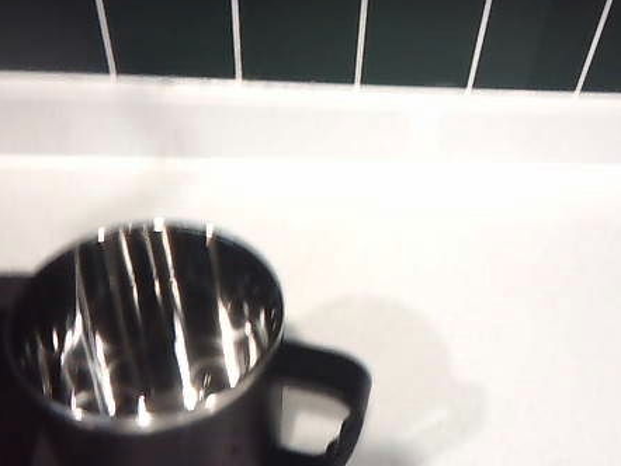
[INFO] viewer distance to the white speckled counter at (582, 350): 33.8 cm
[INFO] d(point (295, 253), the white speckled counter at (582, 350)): 17.4 cm
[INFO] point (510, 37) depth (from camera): 40.9 cm
